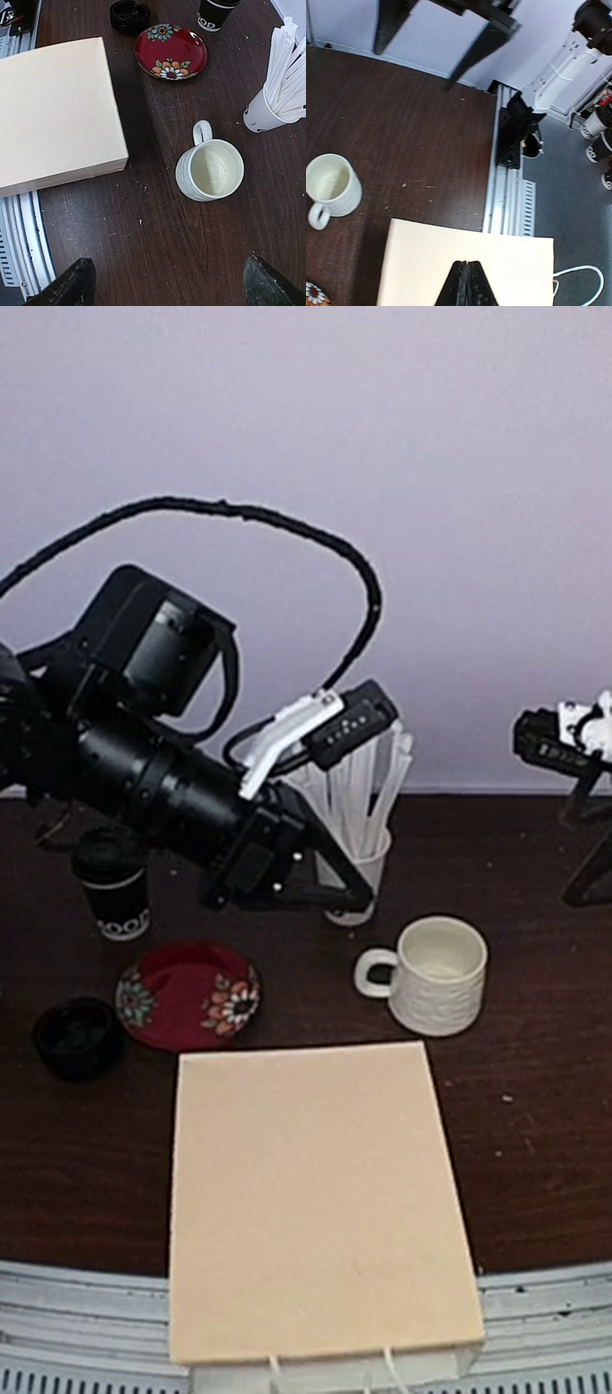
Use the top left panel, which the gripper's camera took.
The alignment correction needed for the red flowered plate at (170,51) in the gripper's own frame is 0.7 cm to the right and 11.3 cm up.
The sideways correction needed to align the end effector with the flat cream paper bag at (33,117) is 18.0 cm to the left.
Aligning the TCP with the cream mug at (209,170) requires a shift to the right.
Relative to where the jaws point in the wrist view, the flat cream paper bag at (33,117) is 2.9 cm up.
